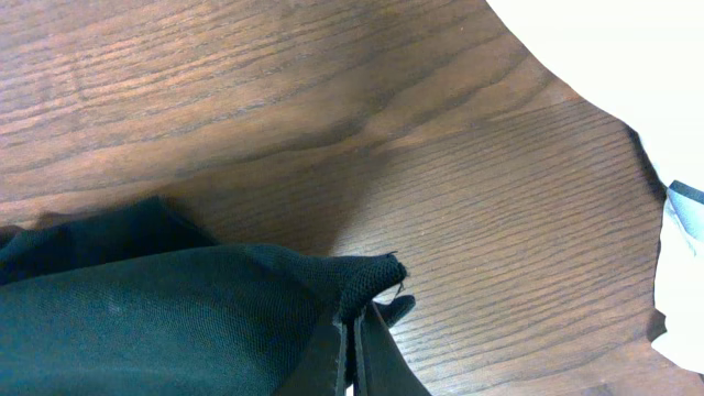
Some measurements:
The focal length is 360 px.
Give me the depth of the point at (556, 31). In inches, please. around 8.3 in
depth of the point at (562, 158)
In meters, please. around 0.220 m
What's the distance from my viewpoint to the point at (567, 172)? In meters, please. around 0.220 m
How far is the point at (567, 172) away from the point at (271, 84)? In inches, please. around 7.6 in
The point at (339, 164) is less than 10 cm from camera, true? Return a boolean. false
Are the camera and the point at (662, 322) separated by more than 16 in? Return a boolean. false
